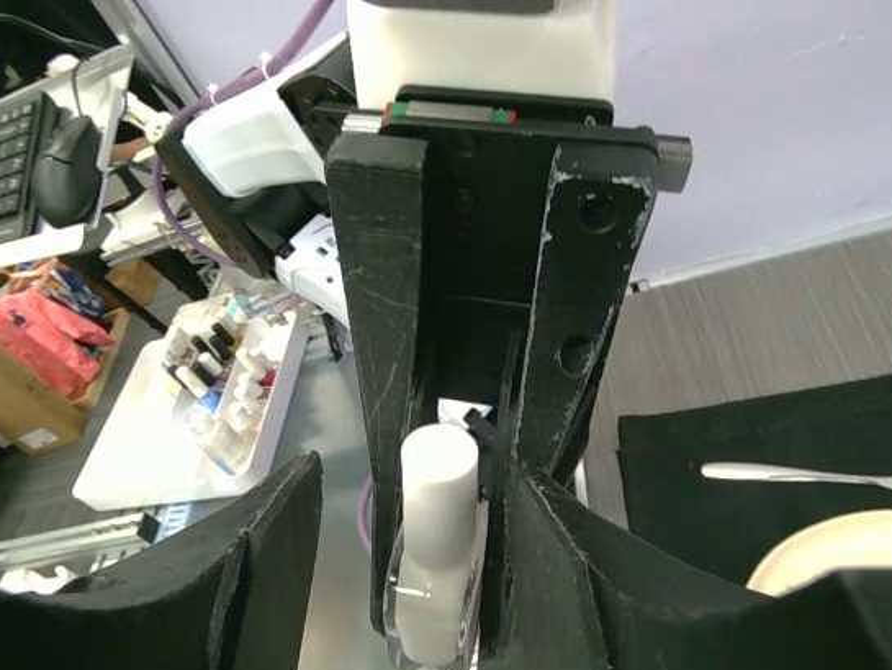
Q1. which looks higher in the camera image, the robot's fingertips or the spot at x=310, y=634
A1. The robot's fingertips.

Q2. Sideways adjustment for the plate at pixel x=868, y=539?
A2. 31.5 centimeters to the right.

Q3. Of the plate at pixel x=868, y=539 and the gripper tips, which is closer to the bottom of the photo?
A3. The plate at pixel x=868, y=539.

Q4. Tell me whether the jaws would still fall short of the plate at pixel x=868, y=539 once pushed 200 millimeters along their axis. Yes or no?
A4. no

